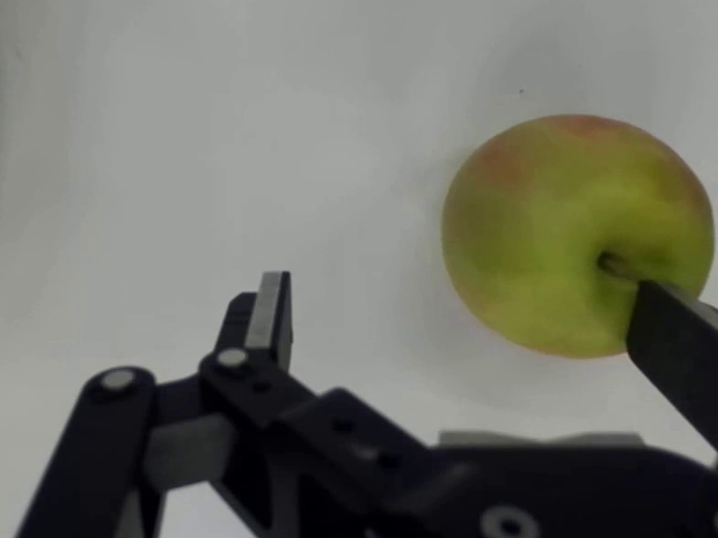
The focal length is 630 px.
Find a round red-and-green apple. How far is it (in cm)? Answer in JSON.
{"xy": [577, 197], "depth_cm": 15.8}
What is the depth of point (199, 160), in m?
0.215
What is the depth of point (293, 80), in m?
0.209
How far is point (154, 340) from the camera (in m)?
0.232
